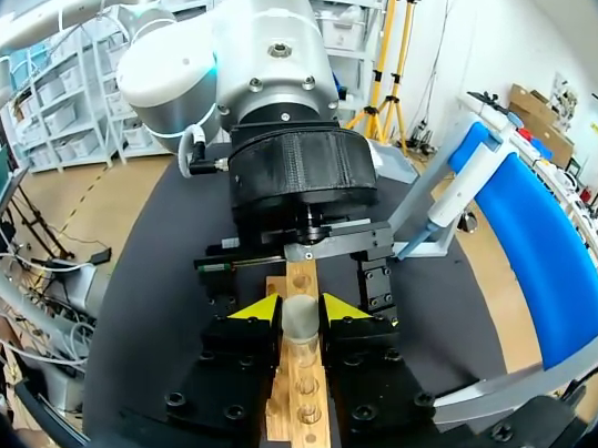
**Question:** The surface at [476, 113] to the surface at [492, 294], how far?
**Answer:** 60.4 inches.

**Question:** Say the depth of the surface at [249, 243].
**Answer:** 5.8 inches.

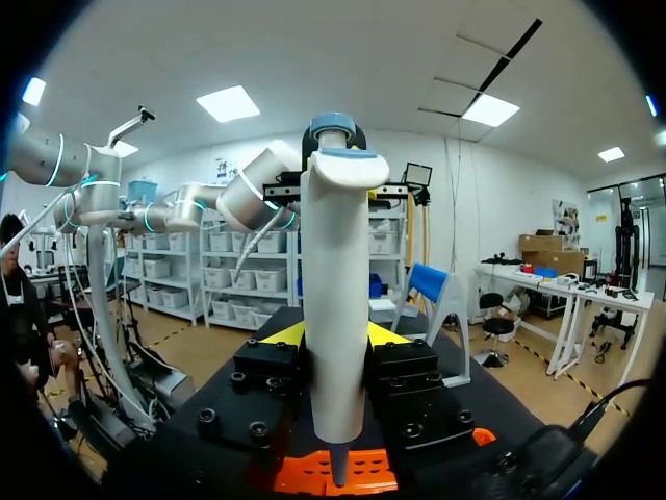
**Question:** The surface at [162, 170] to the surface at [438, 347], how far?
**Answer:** 175.5 inches.

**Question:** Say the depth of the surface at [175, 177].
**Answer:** 112.2 inches.

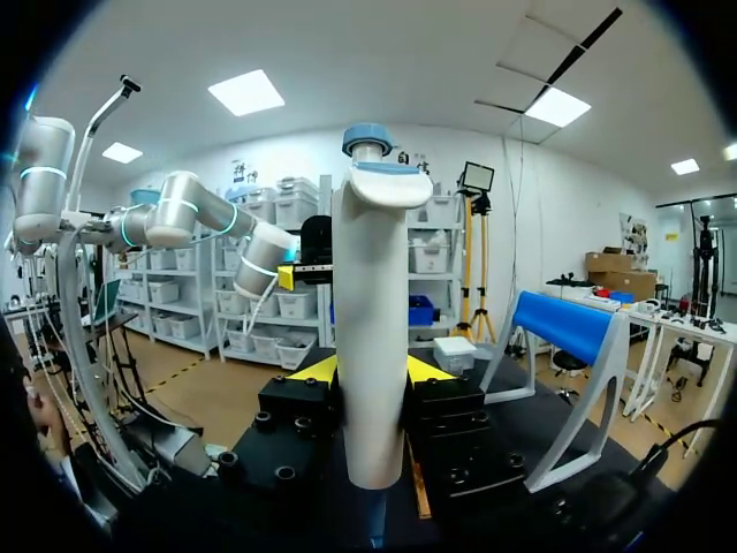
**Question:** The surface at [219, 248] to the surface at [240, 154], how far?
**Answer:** 49.4 inches.

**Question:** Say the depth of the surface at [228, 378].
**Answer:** 70.0 inches.

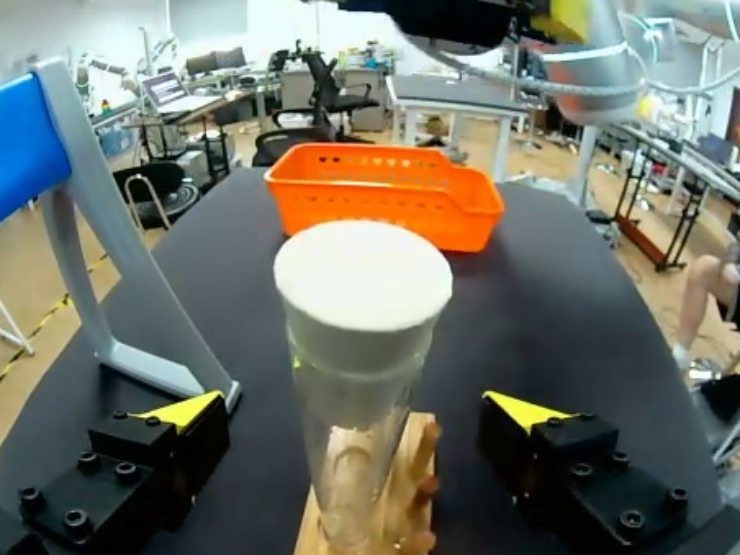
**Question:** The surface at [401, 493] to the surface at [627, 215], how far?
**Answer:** 112.1 inches.

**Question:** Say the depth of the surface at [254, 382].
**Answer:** 10.8 inches.

